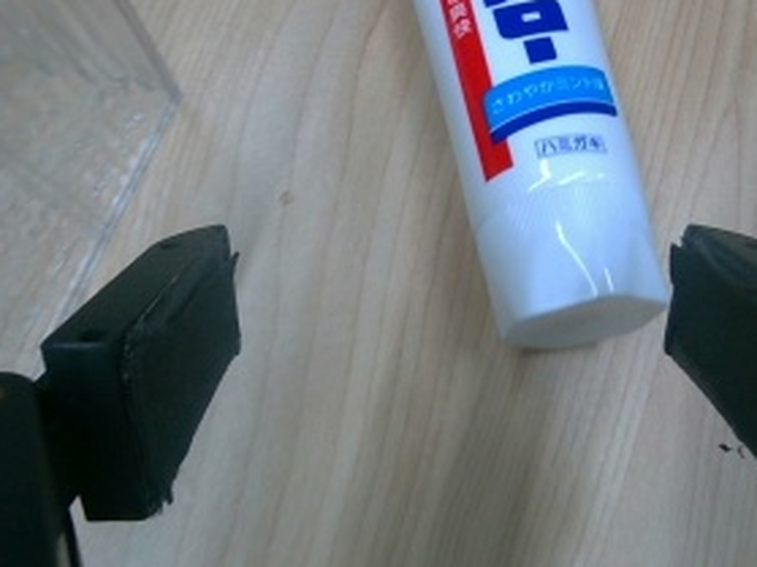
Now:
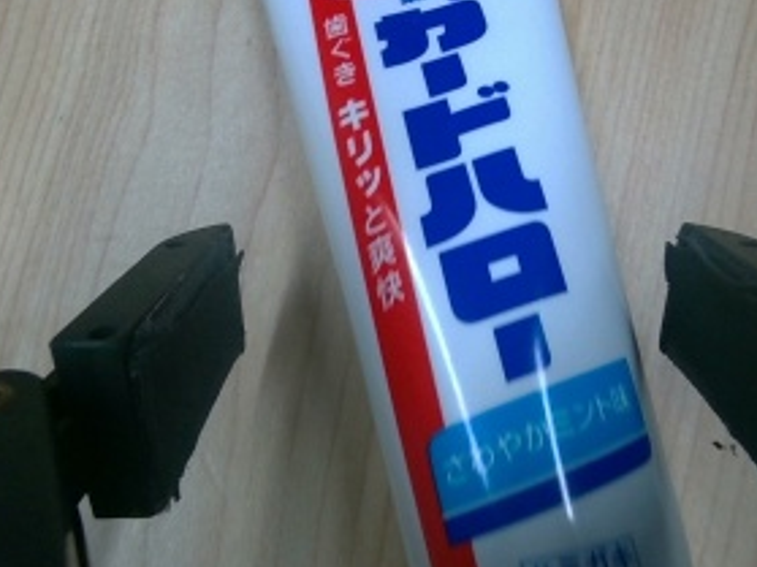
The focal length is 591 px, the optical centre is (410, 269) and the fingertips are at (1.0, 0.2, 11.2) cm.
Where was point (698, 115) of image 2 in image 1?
out of view
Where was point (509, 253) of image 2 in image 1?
[534, 10]
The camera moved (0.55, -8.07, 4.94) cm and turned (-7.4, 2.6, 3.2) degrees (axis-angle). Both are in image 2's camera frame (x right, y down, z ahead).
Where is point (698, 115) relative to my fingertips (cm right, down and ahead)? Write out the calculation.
In image 1: out of view, so can't triangulate
Depth ≈ 12.3 cm
Right of the camera = (x - centre x) * depth / focal length = (698 - 410) * 12.3 / 591 = 6.0 cm
Down from the camera = (y - centre y) * depth / focal length = (115 - 269) * 12.3 / 591 = -3.2 cm
From the fingertips = (right, down, depth) - fingertips = (6.0, -3.2, 12.3) - (1.0, 0.2, 11.2) = (5.0, -3.4, 1.1) cm
Between the fingers? no
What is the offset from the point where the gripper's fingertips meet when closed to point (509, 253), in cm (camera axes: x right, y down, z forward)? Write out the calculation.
In image 1: (534, 10)
Lens distortion: small
Corrected for the turn = (534, 10) rotated by (7.4, -2.6, -3.2) degrees = (496, -91)
Disparity in y = -91 - 253 = -344 px
Pixels from centre = -91 - 269 = -360 px
Depth = (focal length * move down - pixels from centre * move ahead) / disparity = (591 * (-8.07) - (-360) * 4.94) / (-344) = (-4769.37 - (-1778.4)) / (-344) = -2990.97 / (-344) = 8.7 cm
Right of the camera = (x - centre x) * depth / focal length = (509 - 410) * 8.7 / 591 = 1.5 cm
Down from the camera = (y - centre y) * depth / focal length = (253 - 269) * 8.7 / 591 = -0.2 cm
From the fingertips = (right, down, depth) - fingertips = (1.5, -0.2, 8.7) - (1.0, 0.2, 11.2) = (0.5, -0.4, -2.5) cm
Between the fingers? maybe
